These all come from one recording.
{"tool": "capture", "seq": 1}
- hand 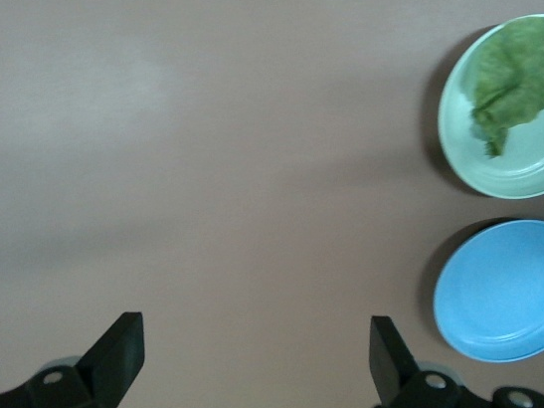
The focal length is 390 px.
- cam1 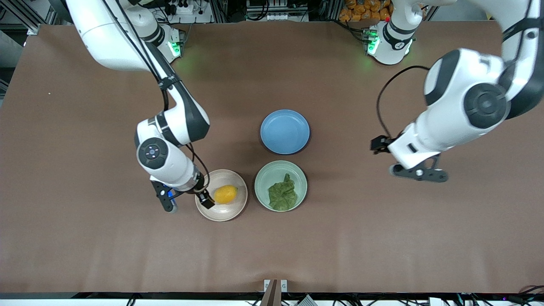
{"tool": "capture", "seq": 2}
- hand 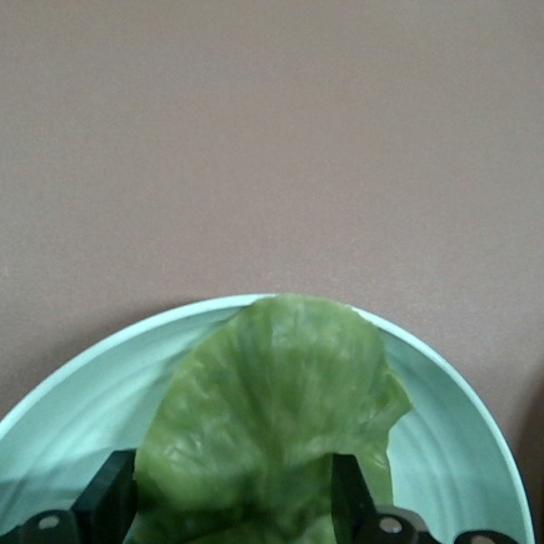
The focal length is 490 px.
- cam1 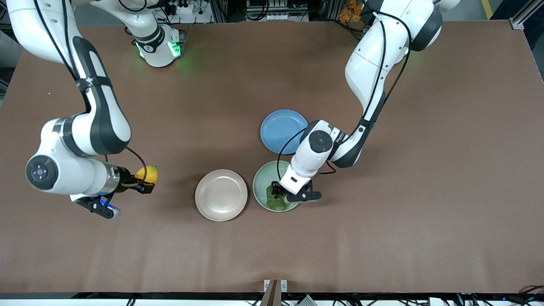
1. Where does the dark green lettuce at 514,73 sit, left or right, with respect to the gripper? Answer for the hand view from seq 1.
Right
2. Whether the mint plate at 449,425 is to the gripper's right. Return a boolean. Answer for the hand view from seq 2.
True
